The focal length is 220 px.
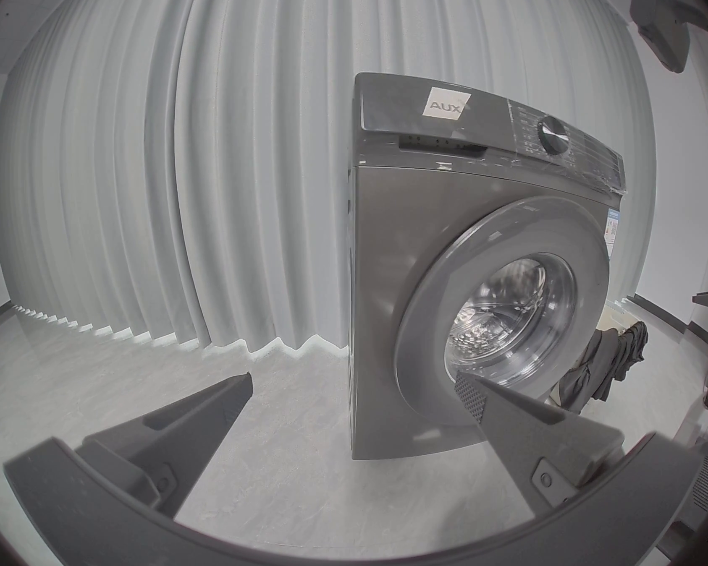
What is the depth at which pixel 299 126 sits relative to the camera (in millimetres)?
643

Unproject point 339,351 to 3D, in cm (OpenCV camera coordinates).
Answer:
(-6.6, 31.2, 96.8)

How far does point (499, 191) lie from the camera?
253mm

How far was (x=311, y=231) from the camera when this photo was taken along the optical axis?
30.74 inches

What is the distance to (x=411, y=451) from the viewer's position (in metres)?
0.518

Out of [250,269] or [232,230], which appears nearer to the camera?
[232,230]

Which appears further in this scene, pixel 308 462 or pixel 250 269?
pixel 250 269

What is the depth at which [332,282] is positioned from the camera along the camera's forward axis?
33.56 inches

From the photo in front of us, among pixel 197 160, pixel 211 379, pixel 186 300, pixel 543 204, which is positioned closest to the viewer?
pixel 543 204

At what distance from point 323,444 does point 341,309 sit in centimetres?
49.6

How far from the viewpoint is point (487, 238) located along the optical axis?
0.252 m

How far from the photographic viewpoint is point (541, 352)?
0.392m

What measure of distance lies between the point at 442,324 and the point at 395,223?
0.539 ft

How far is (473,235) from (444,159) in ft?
0.335

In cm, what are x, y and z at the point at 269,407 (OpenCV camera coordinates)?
(-29.5, 44.6, 68.9)

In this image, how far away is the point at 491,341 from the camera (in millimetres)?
519

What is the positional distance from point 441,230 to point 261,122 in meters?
0.730

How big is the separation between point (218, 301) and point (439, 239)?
926 mm

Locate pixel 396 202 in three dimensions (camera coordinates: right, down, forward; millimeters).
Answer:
(54, -100, 259)

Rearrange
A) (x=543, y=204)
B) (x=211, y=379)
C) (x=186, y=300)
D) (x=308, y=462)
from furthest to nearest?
(x=186, y=300), (x=211, y=379), (x=308, y=462), (x=543, y=204)

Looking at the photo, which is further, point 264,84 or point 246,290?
point 246,290

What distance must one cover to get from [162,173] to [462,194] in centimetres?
99.4

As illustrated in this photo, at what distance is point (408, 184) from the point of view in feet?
0.820
